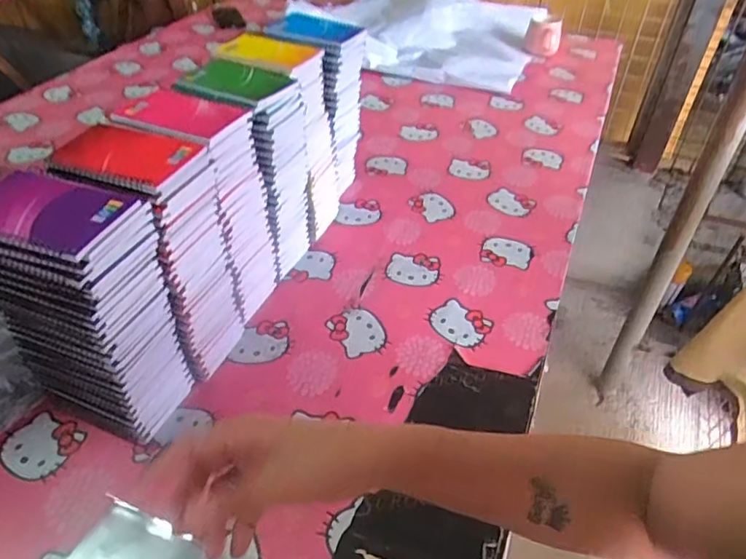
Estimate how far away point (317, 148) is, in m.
0.764
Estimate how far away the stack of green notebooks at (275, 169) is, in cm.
77.1
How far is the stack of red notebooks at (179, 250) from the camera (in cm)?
63.0
